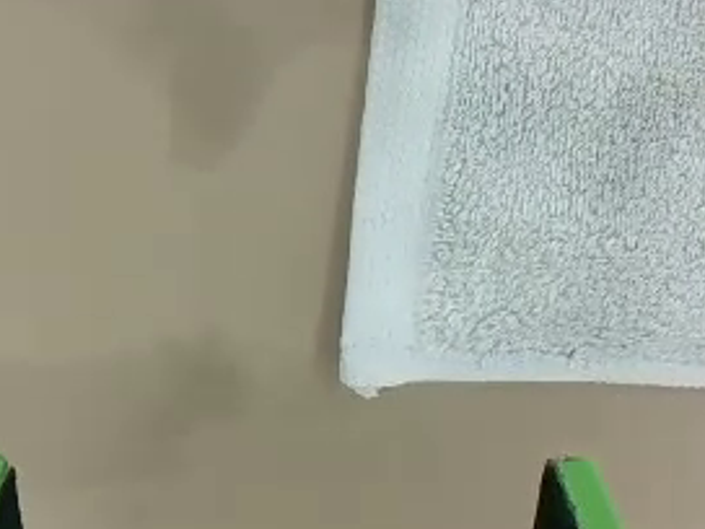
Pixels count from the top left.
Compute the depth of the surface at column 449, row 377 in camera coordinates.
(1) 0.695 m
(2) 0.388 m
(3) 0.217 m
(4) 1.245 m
3
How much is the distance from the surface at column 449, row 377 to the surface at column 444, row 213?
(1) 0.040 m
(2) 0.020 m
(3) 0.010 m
1
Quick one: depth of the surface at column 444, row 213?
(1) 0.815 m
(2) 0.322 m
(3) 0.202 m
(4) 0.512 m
3
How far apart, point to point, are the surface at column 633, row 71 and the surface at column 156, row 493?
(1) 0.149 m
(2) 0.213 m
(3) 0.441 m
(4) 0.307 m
1
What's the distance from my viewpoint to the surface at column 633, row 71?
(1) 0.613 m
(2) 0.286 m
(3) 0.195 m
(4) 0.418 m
3
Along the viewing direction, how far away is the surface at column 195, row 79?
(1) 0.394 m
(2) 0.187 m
2
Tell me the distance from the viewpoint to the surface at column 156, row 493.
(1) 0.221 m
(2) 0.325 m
1
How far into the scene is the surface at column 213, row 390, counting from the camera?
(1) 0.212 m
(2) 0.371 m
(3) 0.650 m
1
